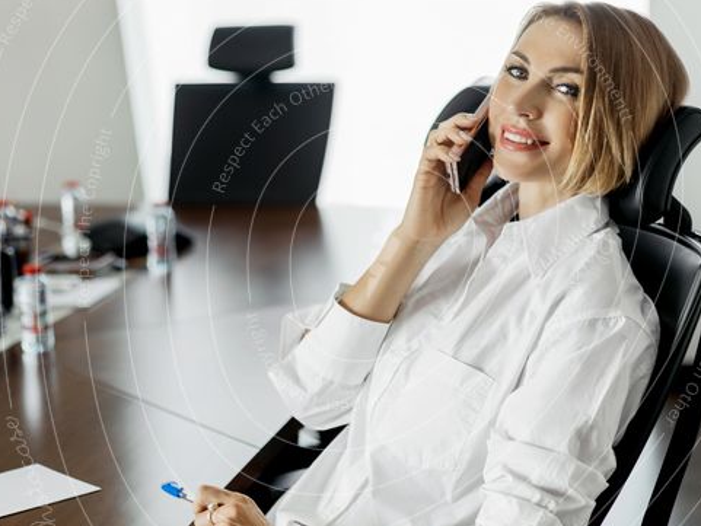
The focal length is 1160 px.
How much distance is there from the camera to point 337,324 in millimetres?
1632

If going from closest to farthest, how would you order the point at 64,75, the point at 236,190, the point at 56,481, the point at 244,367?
the point at 56,481, the point at 244,367, the point at 236,190, the point at 64,75

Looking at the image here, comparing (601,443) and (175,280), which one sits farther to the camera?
(175,280)

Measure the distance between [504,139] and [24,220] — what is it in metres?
1.57

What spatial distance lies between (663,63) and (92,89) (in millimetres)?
3726

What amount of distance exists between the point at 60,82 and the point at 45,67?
10 centimetres

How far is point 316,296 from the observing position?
238cm

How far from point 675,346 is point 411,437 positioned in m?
0.38

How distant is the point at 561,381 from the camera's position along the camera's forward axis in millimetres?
1290

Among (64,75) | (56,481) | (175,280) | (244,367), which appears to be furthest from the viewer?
(64,75)

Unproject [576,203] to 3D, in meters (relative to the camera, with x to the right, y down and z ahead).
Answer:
(0.29, -0.08, 1.48)

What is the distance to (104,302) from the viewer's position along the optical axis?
7.82ft

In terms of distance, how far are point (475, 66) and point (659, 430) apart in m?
1.26

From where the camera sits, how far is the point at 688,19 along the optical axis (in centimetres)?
344

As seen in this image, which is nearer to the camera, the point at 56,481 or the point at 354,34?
the point at 56,481

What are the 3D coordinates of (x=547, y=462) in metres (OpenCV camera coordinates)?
(0.22, 0.22, 1.27)

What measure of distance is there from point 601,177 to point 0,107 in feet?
12.5

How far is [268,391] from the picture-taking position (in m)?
1.87

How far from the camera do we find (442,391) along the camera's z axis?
4.94ft

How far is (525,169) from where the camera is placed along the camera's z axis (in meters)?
1.54

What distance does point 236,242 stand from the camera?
286 cm

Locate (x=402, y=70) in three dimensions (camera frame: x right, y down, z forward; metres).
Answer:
(0.15, -0.56, 3.40)
